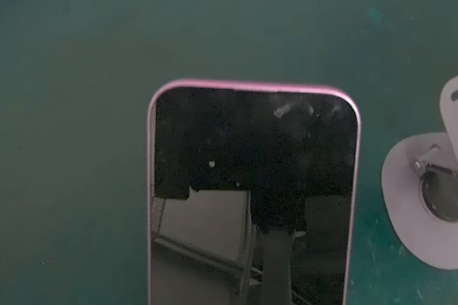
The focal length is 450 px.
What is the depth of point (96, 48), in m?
0.32
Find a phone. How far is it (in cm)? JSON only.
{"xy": [251, 198], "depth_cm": 15.3}
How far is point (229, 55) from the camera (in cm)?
32.1
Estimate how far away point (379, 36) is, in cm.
34.2
